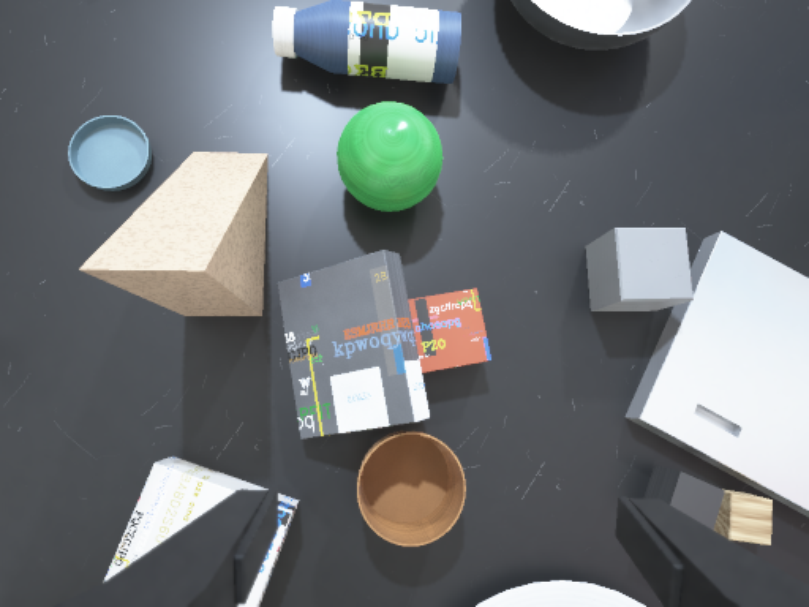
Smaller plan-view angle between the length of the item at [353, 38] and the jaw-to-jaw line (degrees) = 2
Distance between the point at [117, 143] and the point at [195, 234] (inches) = 6.4
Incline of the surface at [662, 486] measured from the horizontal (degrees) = 90
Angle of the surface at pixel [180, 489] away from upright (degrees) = 90
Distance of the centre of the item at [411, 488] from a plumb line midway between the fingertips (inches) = 1.1
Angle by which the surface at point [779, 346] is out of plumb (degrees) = 90
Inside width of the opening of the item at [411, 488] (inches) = 2.3
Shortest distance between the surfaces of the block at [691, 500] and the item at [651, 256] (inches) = 4.0
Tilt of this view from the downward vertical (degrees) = 10
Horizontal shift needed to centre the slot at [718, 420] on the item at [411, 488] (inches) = 8.0
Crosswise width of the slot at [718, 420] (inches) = 0.3
